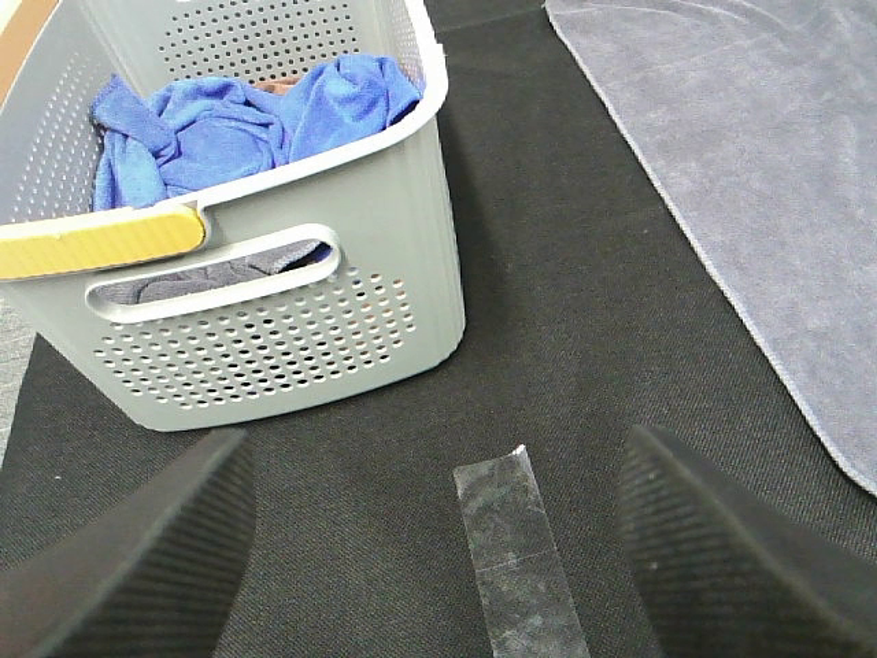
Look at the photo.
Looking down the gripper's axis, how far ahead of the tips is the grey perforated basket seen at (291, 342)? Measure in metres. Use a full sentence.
The approach depth from the fingertips to the grey perforated basket is about 0.239 m.
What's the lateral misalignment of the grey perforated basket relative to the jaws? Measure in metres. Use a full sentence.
Lining my fingers up with the grey perforated basket takes a sideways move of 0.076 m to the left.
